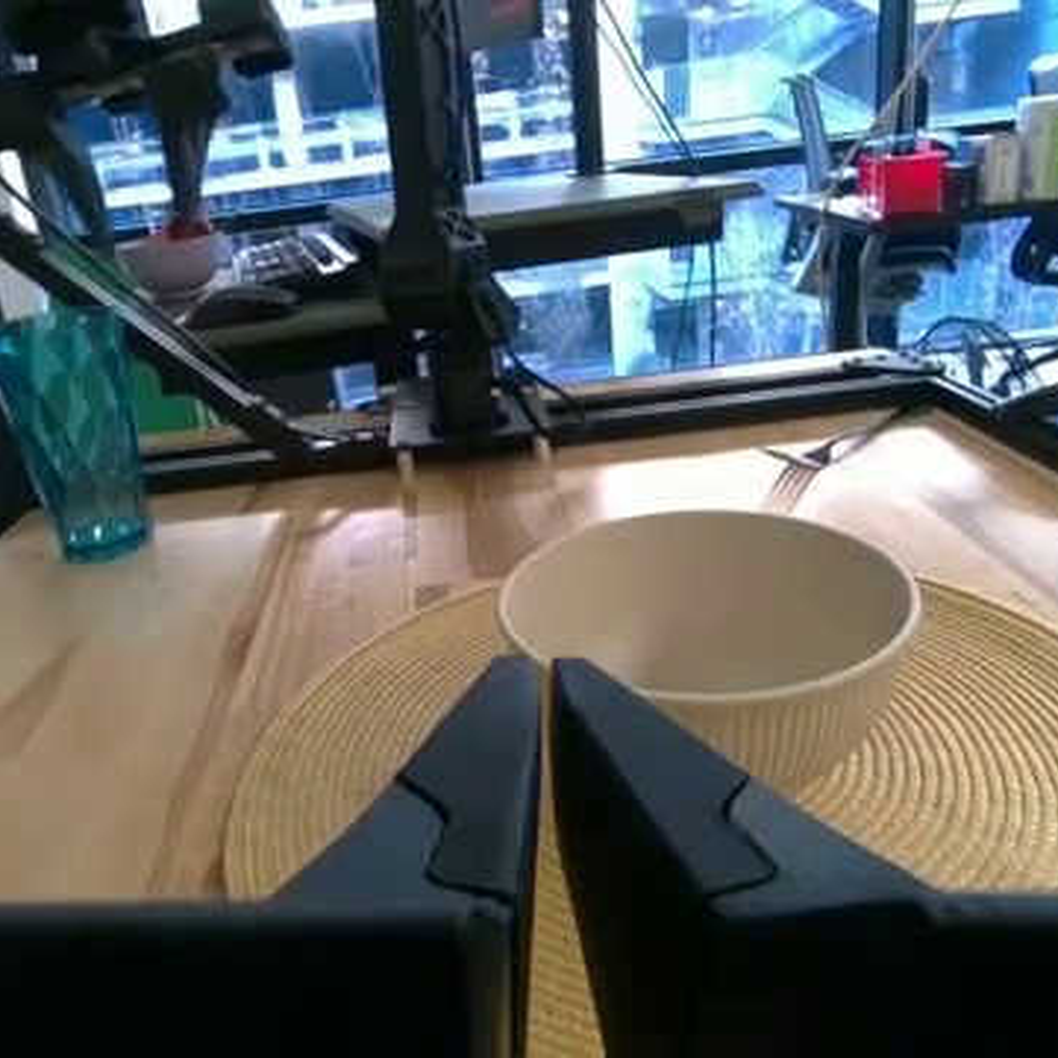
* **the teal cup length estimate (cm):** 16.4
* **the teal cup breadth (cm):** 7.8
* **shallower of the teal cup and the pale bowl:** pale bowl
